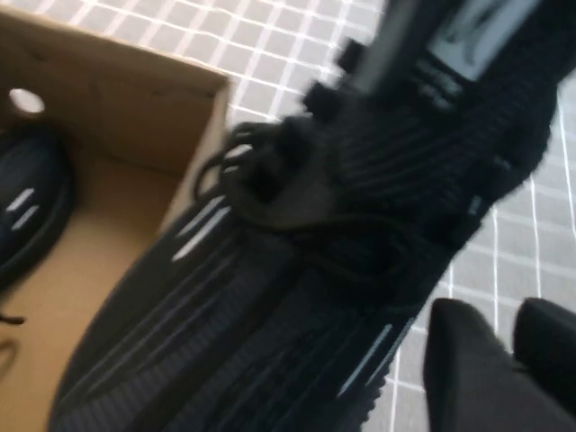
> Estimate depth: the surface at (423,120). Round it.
About 16 cm.
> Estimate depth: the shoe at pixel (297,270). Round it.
About 15 cm.
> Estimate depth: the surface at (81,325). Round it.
About 39 cm.
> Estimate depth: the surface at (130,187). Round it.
About 46 cm.
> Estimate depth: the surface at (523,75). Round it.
About 15 cm.
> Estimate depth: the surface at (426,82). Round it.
About 15 cm.
